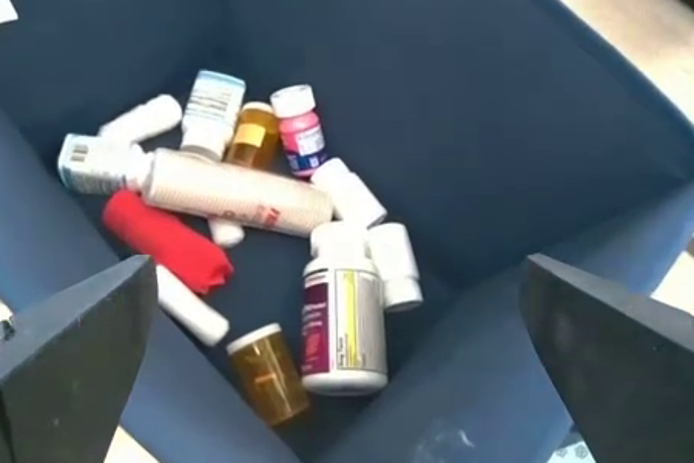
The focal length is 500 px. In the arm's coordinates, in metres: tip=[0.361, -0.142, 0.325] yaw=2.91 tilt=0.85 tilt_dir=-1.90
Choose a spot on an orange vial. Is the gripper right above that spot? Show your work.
Orange vial: pixel (272, 371)
Going straight down, the gripper lands at: (277, 410)
Offset right in the picture ≈ -0.005 m
Offset up in the picture ≈ 0.027 m
Picture right, in the arm's axes = (cos(yaw), sin(yaw)) = (cos(2.91), sin(2.91)) = (-0.973, 0.230)
Picture up, in the arm's axes = (-sin(yaw), cos(yaw)) = (-0.230, -0.973)
Move = offset right * picture right + offset up * picture up = -0.005 * (-0.973, 0.230) + 0.027 * (-0.230, -0.973) = (-0.001, -0.027) m
Target = tip + move = (0.361, -0.142) + (-0.001, -0.027) = (0.360, -0.169) m
Distance to move = sqrt((-0.001)^2 + (-0.027)^2) = 0.027 m
Lined up (within 0.02 m)? 0.027 >= 0.02, so no
